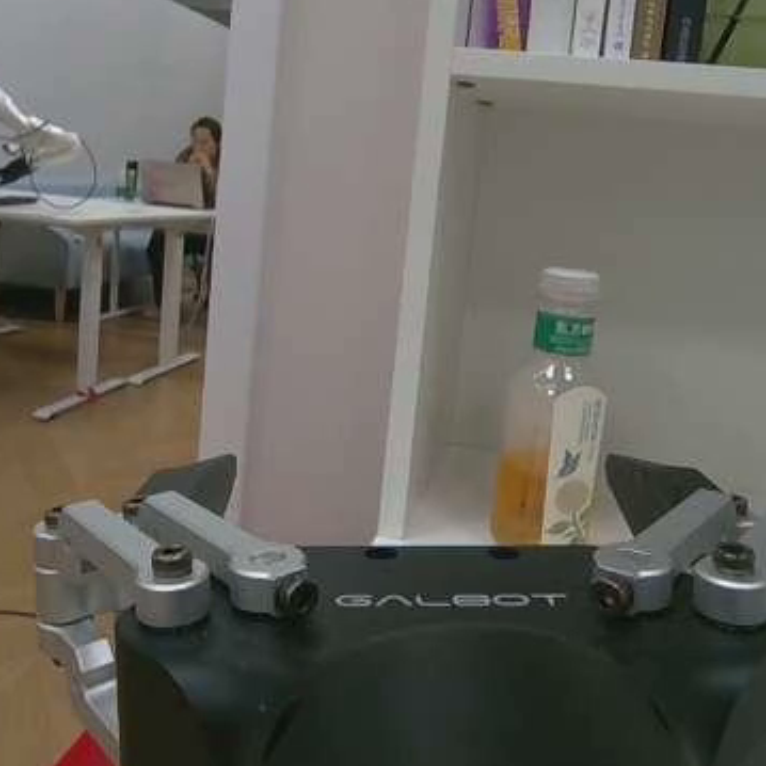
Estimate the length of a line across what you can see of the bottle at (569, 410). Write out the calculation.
Actual size ≈ 6.9 cm
Edges: (505, 403), (605, 415)
Apparent size = √((605 - 505)² + (415 - 403)²) = 101 px
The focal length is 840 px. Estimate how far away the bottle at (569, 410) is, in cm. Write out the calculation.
Distance = focal length · actual size / apparent size = 840 · 6.9 / 101 = 57.4 cm
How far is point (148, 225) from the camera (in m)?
3.45
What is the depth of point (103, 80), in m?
5.66
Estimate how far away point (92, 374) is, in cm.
327.6
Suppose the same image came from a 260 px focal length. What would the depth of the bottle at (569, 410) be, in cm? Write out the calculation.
Distance = focal length · actual size / apparent size = 260 · 6.9 / 101 = 17.8 cm
